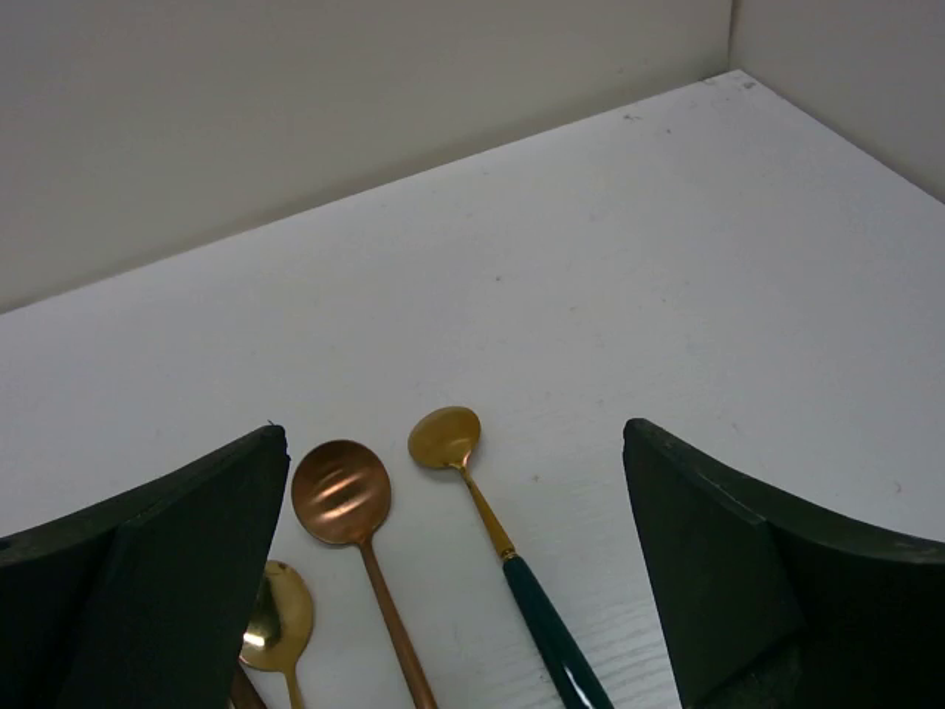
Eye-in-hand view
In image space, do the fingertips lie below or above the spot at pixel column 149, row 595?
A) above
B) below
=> A
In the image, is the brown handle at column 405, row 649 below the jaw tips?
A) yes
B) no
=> A
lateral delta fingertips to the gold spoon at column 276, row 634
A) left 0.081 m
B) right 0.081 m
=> A
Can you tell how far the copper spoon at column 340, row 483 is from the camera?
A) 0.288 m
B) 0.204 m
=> A
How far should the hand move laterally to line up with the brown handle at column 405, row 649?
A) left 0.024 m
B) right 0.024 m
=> A
